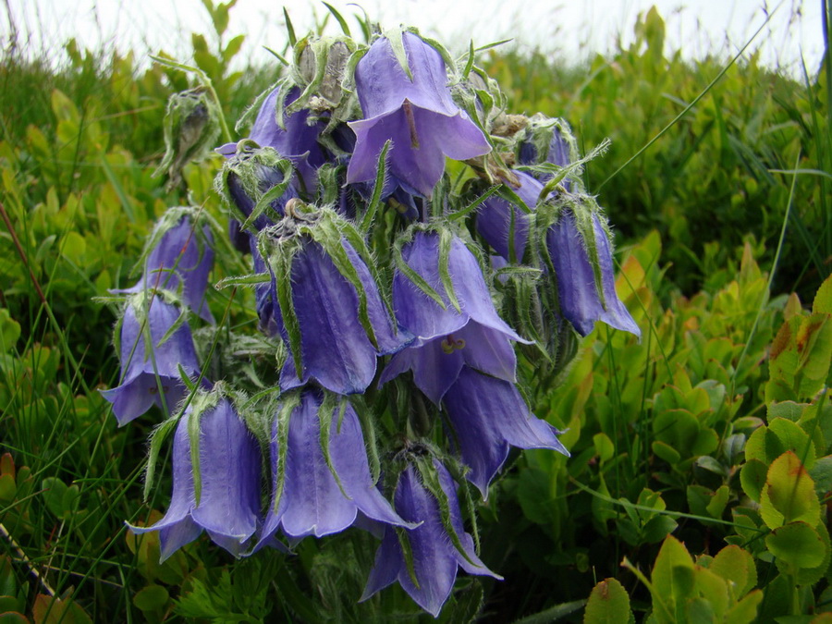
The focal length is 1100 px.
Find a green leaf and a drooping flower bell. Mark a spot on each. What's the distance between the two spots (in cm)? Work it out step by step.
Green leaf: at (789, 494), depth ≈ 21.2 cm
Drooping flower bell: at (325, 302), depth ≈ 20.8 cm
Offset across the image ≈ 9.6 cm
Depth offset = 21.2 - 20.8 = 0.4 cm
Straight-line distance = √(offset across the image² + depth offset²) = √(9.6² + 0.4²) = 9.6 cm
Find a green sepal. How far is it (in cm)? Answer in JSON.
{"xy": [344, 267], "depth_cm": 20.4}
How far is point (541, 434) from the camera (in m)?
0.23
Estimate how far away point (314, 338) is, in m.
0.21
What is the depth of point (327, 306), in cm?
20.9
